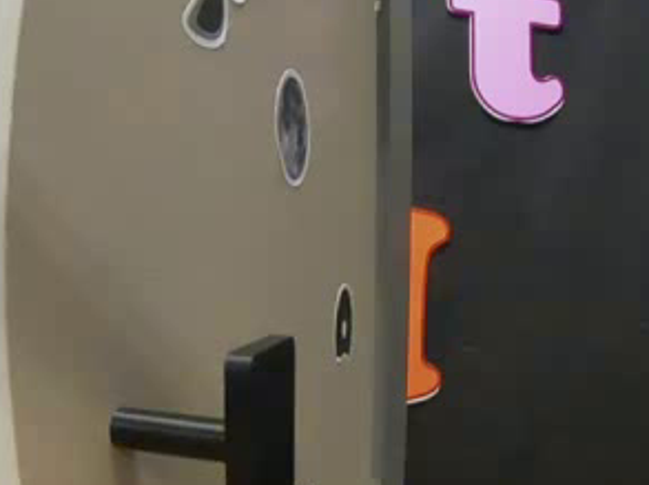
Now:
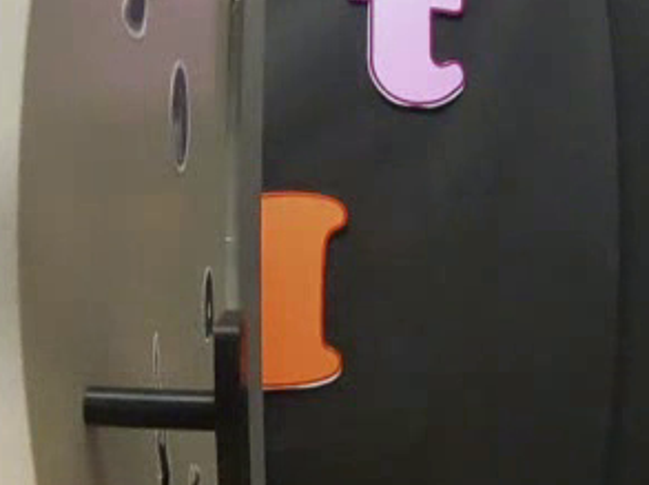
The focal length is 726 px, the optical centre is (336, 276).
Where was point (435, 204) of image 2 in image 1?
[535, 221]
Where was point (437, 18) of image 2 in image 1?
[536, 33]
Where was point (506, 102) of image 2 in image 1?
[604, 119]
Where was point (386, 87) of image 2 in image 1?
[488, 102]
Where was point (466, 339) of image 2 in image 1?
[564, 356]
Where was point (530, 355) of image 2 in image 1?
[626, 372]
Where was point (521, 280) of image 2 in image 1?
[619, 296]
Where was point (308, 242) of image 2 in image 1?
[411, 256]
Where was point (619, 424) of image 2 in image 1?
out of view
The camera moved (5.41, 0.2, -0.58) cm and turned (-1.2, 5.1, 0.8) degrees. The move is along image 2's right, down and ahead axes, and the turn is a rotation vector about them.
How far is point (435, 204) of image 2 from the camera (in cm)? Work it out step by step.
Match in image 1: (535, 221)
Lens distortion: too large to triangulate
Depth: about 110.4 cm
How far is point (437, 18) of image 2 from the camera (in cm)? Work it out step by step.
Match in image 1: (536, 33)
Lens distortion: too large to triangulate
Depth: about 110.0 cm
